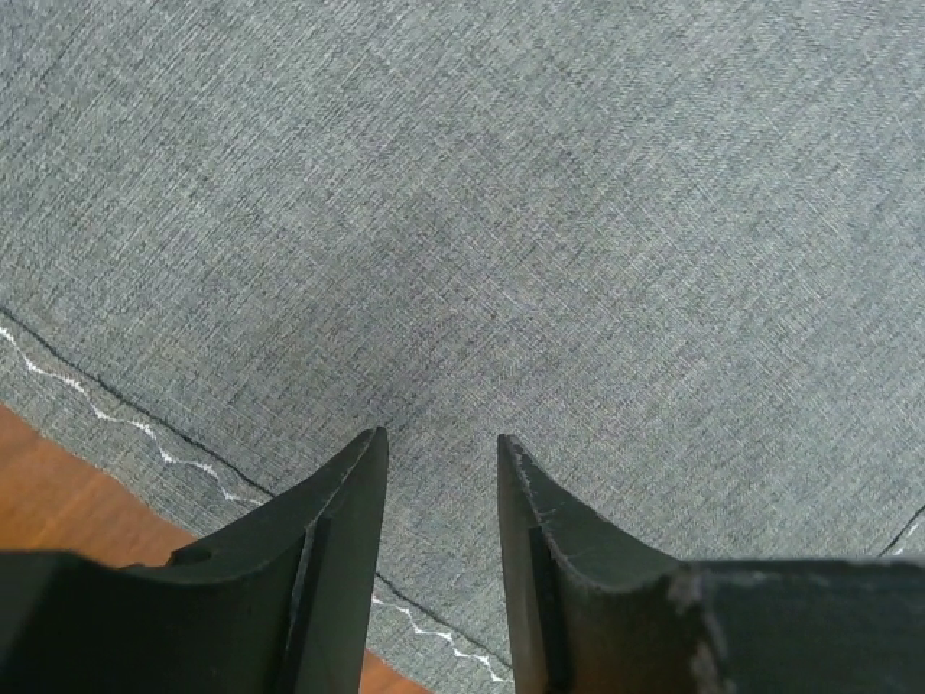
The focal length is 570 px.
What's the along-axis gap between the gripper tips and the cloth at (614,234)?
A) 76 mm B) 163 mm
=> A) 76 mm
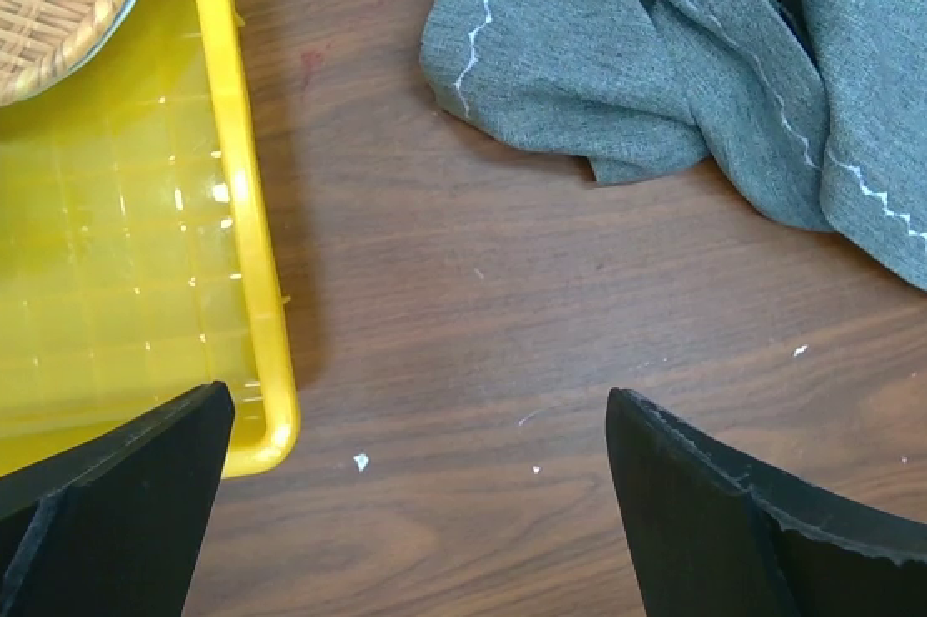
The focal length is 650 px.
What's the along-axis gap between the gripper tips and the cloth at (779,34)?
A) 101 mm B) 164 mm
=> B) 164 mm
